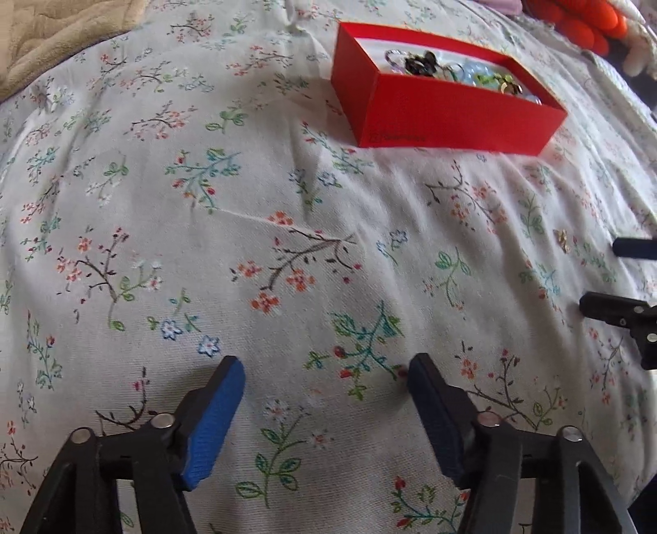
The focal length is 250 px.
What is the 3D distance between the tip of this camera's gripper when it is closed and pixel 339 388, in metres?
0.02

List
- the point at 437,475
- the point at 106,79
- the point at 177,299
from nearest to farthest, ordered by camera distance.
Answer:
the point at 437,475 < the point at 177,299 < the point at 106,79

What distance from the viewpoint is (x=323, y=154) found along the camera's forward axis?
16.6cm

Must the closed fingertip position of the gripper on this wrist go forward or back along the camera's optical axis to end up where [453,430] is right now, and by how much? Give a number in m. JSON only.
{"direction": "back", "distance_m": 0.061}

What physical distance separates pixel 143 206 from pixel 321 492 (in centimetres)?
16.9

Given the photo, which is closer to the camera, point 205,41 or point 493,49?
point 205,41

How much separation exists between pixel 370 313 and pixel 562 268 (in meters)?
0.15

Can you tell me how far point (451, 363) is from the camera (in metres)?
0.13

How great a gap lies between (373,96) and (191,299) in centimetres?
14.6

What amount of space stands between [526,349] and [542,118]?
18.1 cm

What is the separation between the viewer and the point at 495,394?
12.1 centimetres

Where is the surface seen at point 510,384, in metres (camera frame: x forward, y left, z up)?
(0.124, -0.091, -0.054)

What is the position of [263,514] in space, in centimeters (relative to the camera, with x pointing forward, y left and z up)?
(8.8, 2.6, -9.3)

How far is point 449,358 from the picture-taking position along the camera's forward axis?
128mm

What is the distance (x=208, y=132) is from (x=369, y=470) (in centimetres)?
20.7

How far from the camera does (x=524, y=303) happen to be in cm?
14.5

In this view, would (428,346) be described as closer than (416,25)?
Yes

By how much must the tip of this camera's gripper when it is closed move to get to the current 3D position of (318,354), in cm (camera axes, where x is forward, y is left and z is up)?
(-0.8, 0.4, 0.2)

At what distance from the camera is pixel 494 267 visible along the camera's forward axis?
0.15m

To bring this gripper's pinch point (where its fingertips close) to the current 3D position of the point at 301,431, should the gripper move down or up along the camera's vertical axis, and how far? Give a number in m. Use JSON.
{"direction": "down", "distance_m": 0.026}

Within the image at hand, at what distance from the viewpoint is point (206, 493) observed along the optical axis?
0.294 feet

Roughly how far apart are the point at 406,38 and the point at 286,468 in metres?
0.30

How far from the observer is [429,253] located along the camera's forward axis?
154 millimetres

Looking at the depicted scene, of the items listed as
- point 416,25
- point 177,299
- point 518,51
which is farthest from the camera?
point 518,51

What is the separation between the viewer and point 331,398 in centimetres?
11.4

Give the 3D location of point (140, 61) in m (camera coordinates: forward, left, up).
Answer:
(0.225, 0.215, 0.244)
